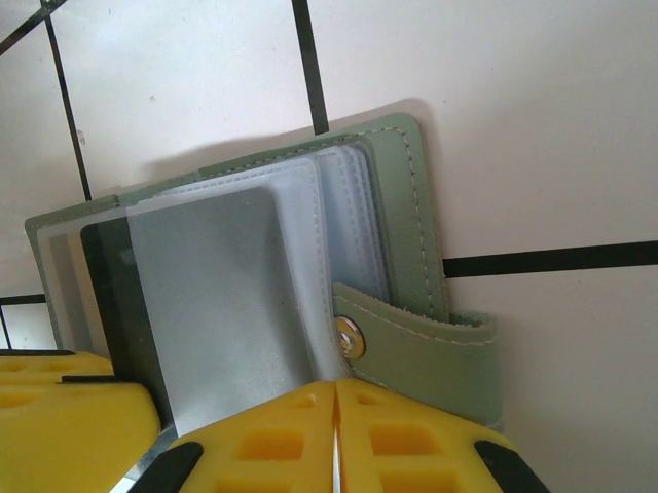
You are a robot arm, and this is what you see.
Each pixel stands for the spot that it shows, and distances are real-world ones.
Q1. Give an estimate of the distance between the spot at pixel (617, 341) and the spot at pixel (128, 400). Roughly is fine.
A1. 4 inches

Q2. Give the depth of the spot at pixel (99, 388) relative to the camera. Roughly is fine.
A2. 4 inches

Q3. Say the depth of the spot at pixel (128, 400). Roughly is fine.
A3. 4 inches

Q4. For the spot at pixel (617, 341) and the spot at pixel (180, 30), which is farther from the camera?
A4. The spot at pixel (180, 30)

